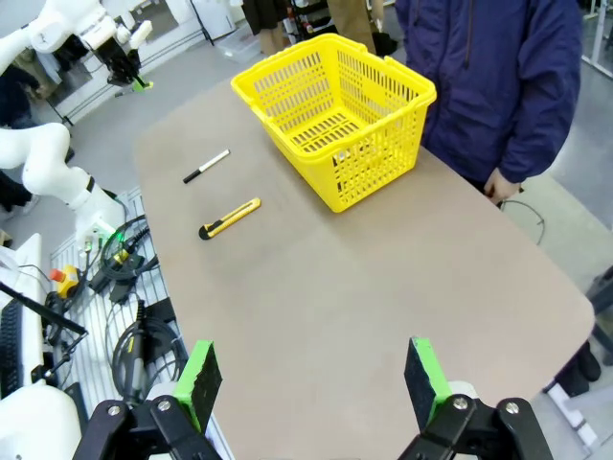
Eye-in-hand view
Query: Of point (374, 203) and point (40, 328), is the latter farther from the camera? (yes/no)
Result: yes
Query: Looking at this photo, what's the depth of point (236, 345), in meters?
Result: 0.552
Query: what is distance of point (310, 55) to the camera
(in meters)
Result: 0.697
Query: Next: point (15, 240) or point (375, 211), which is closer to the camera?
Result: point (375, 211)
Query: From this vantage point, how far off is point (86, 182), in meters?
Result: 0.867
